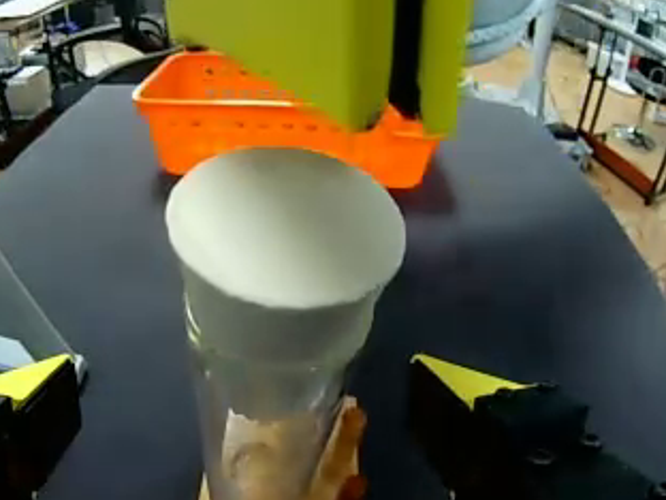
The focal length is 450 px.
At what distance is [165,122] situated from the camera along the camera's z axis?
1.256 feet

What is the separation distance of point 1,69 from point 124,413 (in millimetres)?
2681

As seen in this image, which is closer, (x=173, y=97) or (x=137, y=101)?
(x=137, y=101)

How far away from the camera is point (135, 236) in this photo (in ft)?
1.175

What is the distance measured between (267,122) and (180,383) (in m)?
0.234

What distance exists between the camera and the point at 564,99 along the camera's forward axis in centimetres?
292.1

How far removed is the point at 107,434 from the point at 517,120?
62.7 centimetres

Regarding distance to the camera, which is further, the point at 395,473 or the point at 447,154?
the point at 447,154

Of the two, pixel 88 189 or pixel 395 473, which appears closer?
pixel 395 473

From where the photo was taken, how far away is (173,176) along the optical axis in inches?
16.94

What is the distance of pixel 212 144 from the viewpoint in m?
0.404

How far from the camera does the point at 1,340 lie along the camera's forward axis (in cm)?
24.3

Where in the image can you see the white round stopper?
[287,246]

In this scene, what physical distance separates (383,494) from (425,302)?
5.95 inches

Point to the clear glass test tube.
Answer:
(274, 413)

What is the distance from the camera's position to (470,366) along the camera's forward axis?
0.960ft

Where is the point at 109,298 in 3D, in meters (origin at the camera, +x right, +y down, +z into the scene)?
(-0.162, 0.039, 0.304)

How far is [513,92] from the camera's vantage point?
2490mm

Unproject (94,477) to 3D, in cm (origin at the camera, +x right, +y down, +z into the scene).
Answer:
(-12.3, 13.1, 20.4)
